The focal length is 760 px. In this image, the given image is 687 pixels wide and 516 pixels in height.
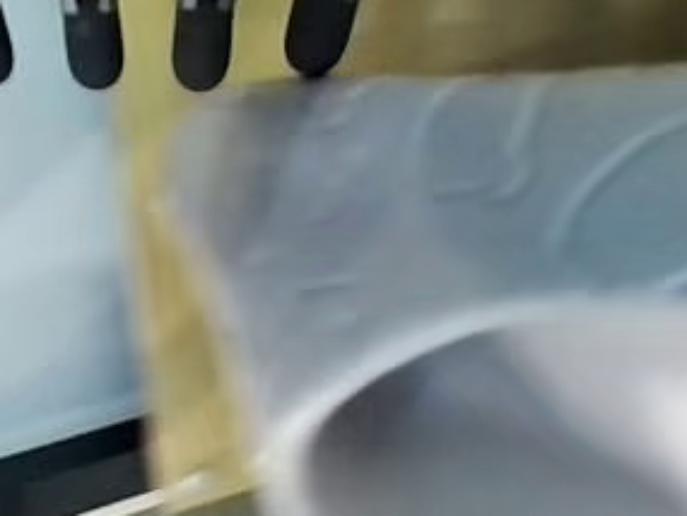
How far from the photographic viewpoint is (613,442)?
12.3 centimetres

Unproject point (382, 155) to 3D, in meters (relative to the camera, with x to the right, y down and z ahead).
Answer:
(0.005, -0.014, 0.108)

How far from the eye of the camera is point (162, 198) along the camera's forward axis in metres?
0.22

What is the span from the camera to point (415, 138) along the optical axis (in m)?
0.11

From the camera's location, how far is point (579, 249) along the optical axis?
96 mm

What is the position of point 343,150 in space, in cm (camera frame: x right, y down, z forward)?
(0.0, -1.5, 11.0)

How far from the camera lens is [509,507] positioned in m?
0.11

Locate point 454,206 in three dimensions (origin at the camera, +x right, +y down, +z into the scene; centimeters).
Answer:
(1.3, -0.7, 10.2)

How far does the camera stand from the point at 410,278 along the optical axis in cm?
9.7

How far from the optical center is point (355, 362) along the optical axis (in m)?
0.09

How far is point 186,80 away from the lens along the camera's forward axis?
6.44 inches

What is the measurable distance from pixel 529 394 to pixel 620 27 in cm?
13.9

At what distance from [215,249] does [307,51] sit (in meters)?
0.06

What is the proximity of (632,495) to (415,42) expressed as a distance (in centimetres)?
13.4

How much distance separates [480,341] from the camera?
12.0cm
